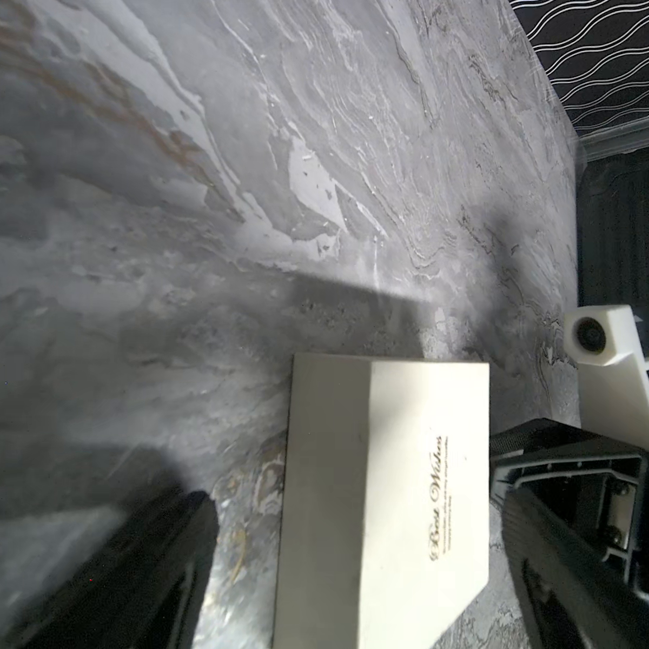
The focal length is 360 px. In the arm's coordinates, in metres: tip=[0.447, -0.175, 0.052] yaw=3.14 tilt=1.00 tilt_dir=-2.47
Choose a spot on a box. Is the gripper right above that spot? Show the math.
Box: pixel (383, 493)
Going straight down, the gripper lands at: (271, 478)
Gap right in the image ≈ 0.016 m
Gap up in the image ≈ -0.002 m
Image right, in the arm's axes = (cos(yaw), sin(yaw)) = (cos(3.14), sin(3.14)) = (-1.000, 0.002)
Image up, in the arm's axes = (-sin(yaw), cos(yaw)) = (-0.002, -1.000)
Move = gap right × image right + gap up × image up = 0.016 × (-1.000, 0.002) + (-0.002) × (-0.002, -1.000) = (-0.016, 0.002) m
Goal = tip + move = (0.447, -0.175) + (-0.016, 0.002) = (0.431, -0.173) m
Length of the move = √((-0.016)² + 0.002²) = 0.016 m
Lined up (within 0.02 m)? 0.016 < 0.02, so yes
